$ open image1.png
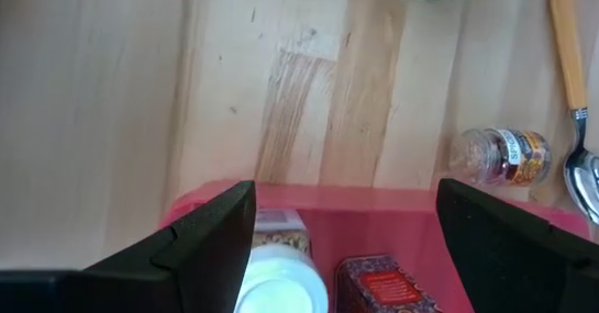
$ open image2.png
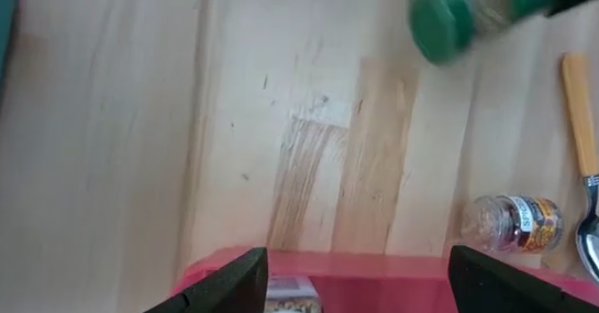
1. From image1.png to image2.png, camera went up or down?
up
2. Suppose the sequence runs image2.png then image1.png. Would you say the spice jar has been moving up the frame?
yes
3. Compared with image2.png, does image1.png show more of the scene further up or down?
down
